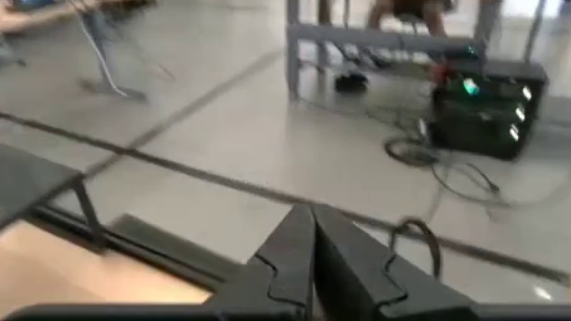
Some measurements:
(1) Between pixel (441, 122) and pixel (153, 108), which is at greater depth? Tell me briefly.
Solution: pixel (153, 108)
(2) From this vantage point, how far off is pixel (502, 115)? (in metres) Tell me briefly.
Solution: Roughly 2.2 meters from the viewpoint.
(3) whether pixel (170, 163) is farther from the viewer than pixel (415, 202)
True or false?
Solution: True
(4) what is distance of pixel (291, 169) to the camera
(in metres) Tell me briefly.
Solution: Depth: 2.2 meters.
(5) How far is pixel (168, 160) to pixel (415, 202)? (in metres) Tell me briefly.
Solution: Just about 1.4 meters.
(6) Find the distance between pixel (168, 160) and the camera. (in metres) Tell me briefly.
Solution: Approximately 2.3 meters.
